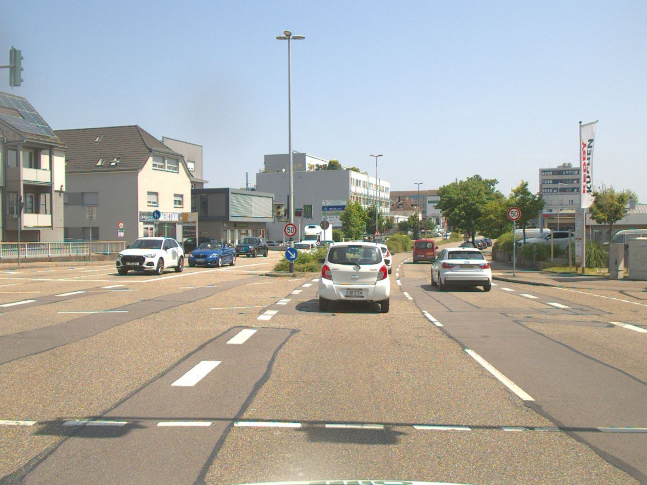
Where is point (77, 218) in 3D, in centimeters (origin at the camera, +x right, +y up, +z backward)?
(-2398, 221, -6358)

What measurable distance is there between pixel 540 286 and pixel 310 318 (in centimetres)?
1355

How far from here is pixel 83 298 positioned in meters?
17.2

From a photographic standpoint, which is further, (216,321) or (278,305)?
(278,305)

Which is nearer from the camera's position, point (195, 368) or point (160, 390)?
point (160, 390)

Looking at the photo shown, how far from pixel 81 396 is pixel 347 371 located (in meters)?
3.05

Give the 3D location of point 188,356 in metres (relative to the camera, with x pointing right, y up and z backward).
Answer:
(-1.82, -1.47, -8.82)

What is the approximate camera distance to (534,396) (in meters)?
6.74

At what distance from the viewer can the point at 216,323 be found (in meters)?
12.3

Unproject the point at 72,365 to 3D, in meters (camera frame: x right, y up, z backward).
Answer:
(-3.12, -1.45, -8.13)

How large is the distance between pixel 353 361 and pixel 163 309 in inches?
286

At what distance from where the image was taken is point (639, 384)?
24.1 feet

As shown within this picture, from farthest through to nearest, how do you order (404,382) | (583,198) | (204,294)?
(583,198) > (204,294) > (404,382)

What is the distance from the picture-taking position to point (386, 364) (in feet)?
27.6

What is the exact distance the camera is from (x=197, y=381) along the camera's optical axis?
7.22m

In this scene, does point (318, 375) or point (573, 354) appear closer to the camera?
point (318, 375)

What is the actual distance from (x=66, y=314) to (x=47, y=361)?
5.30m

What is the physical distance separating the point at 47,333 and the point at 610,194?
24.9 m

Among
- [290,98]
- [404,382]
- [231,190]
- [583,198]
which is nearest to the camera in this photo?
[404,382]

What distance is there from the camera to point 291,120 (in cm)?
2940

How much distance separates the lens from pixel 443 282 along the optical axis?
21.2 meters

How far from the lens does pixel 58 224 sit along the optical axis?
51268 mm

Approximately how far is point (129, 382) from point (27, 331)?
15.4 feet
